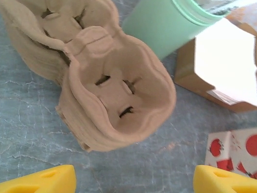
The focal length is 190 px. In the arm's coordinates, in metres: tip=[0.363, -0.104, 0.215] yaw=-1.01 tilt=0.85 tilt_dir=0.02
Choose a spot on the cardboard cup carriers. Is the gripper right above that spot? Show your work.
Cardboard cup carriers: pixel (115, 93)
Spot straight below the gripper: (62, 160)
Offset right in the image ≈ 0.039 m
Offset up in the image ≈ 0.078 m
Image right, in the arm's axes = (cos(yaw), sin(yaw)) = (cos(-1.01), sin(-1.01)) = (0.532, -0.847)
Image up, in the arm's axes = (-sin(yaw), cos(yaw)) = (0.847, 0.532)
Move = offset right × image right + offset up × image up = 0.039 × (0.532, -0.847) + 0.078 × (0.847, 0.532) = (0.087, 0.008) m
Target = tip + move = (0.363, -0.104) + (0.087, 0.008) = (0.450, -0.096) m
Distance to move = √(0.087² + 0.008²) = 0.087 m
Lined up (within 0.02 m)? 0.087 ≥ 0.02, so no
